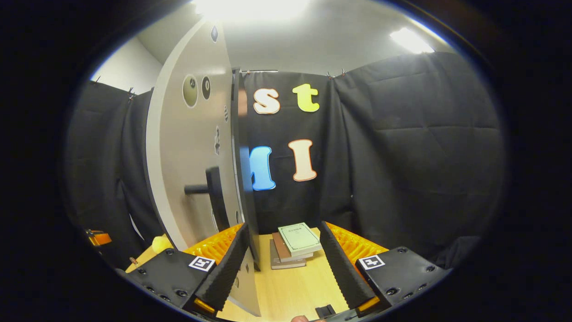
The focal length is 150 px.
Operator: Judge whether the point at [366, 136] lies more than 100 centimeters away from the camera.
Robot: no
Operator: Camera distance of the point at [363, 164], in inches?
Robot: 30.3 inches
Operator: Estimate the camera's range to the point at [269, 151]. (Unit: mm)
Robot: 939 millimeters
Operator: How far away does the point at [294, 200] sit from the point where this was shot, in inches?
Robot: 38.6 inches
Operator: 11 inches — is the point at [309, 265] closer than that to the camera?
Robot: no
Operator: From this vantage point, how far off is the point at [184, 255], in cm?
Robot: 5.8 centimeters
